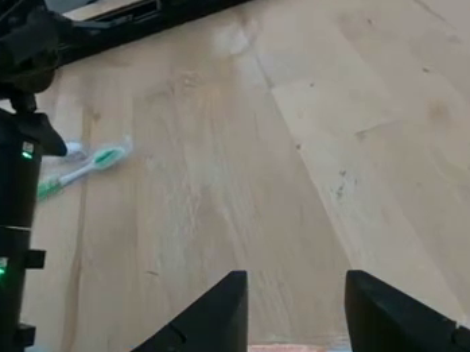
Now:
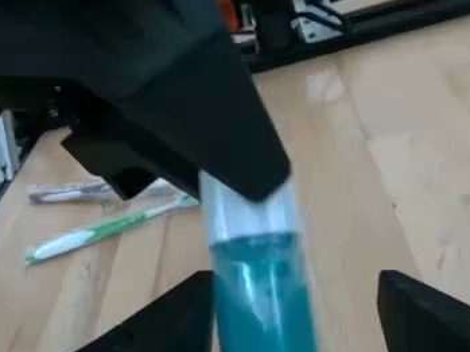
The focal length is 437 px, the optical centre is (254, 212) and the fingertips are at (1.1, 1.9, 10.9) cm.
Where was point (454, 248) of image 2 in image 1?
[351, 179]
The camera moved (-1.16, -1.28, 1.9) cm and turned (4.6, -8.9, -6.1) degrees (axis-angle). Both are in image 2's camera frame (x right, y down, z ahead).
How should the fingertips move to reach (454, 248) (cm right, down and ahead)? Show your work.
Match in image 1: (351, 179)
Lens distortion: small
With the camera's turn undone = (351, 179) rotated by (-4.6, 8.9, 6.1) degrees = (426, 228)
Disparity in x = 426 - 454 = -28 px
Pixels from centre = 426 - 254 = 172 px
Depth = (focal length × move right - pixels from centre × move ahead) / disparity = (437 × (-1.16) - 172 × 1.9) / (-28) = (-506.92 - 326.8) / (-28) = -833.72 / (-28) = 29.8 cm
Right of the camera = (x - centre x) × depth / focal length = (454 - 254) × 29.8 / 437 = 13.6 cm
Down from the camera = (y - centre y) × depth / focal length = (248 - 212) × 29.8 / 437 = 2.5 cm
Offset = (right, down, depth) - fingertips = (13.6, 2.5, 29.8) - (1.1, 1.9, 10.9) = (12.5, 0.6, 18.9) cm
Would the fingertips close on that exact spot? no
